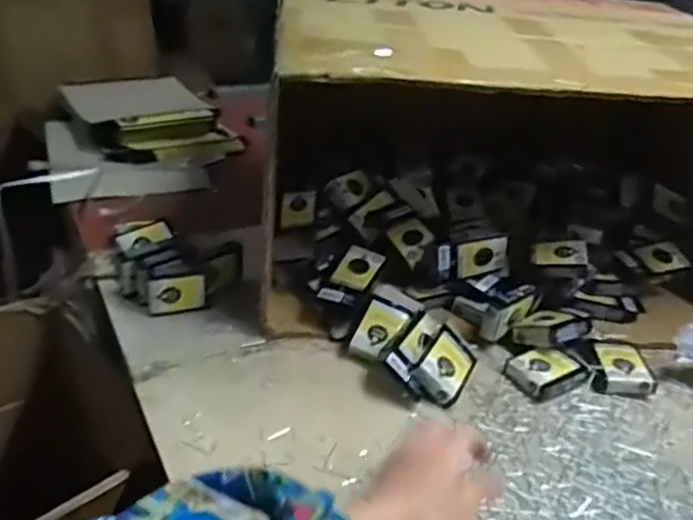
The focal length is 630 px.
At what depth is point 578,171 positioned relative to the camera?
928 mm

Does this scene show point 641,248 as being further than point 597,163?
No

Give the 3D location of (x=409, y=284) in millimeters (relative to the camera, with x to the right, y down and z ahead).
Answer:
(74, 28, 746)

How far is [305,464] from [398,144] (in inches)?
20.44

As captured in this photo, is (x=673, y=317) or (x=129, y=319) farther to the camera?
(x=673, y=317)

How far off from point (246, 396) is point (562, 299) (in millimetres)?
387

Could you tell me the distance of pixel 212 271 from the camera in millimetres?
734

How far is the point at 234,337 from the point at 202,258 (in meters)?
0.099

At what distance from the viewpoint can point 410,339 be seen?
2.188 ft

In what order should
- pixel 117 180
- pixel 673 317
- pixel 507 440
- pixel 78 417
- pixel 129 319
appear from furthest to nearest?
pixel 117 180, pixel 78 417, pixel 673 317, pixel 129 319, pixel 507 440

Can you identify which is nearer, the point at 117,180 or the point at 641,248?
the point at 641,248

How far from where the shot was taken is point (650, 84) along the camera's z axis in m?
0.609

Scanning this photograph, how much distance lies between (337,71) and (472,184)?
0.361 metres

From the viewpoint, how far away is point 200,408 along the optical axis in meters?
0.606

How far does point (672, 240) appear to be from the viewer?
2.803 feet

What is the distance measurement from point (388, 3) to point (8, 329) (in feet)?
2.052

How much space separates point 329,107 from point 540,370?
1.500ft

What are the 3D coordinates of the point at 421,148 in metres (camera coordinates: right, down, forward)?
(0.112, -0.168, 0.937)

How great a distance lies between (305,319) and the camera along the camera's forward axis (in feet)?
2.391

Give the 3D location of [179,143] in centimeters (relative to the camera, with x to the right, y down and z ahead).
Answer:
(-29.9, -20.8, 111.2)

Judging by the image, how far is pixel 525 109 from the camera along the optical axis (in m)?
0.926

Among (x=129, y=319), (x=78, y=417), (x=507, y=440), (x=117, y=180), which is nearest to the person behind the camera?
(x=507, y=440)

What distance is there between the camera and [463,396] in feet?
2.124
